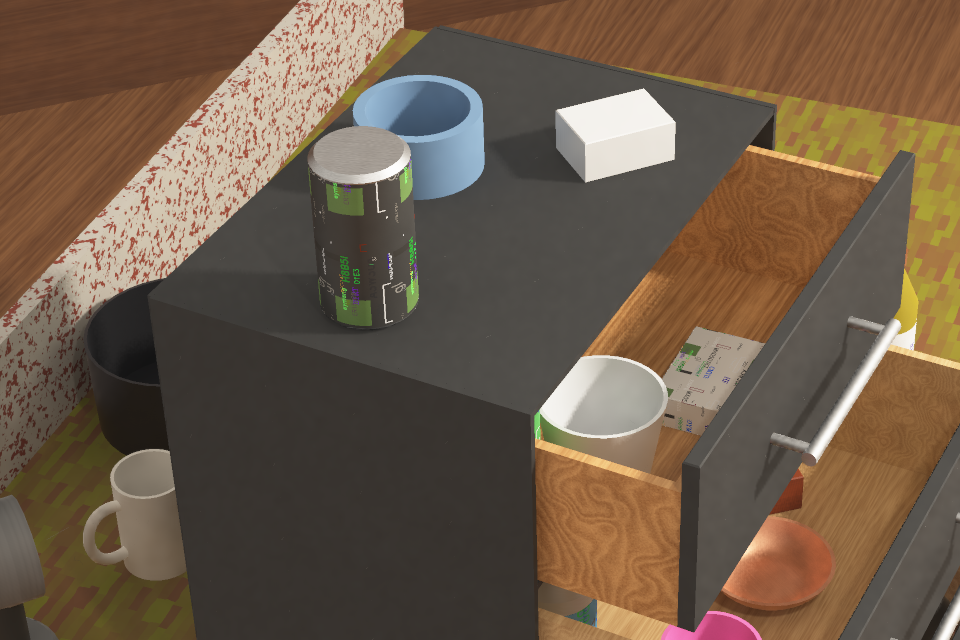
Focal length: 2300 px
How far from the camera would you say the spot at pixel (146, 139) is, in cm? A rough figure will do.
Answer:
It's about 412 cm away.
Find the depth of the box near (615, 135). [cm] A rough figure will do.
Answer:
Maybe 164 cm.
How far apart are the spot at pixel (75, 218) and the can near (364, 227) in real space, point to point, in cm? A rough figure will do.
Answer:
The distance is about 254 cm.
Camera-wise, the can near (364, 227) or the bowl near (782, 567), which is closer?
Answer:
The closer one is the can.
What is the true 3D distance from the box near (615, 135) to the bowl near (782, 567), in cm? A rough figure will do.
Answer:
Straight line: 36 cm.
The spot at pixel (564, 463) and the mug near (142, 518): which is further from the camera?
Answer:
The mug near (142, 518) lies farther out.
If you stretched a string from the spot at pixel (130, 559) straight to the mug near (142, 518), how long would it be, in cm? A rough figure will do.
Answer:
6 cm
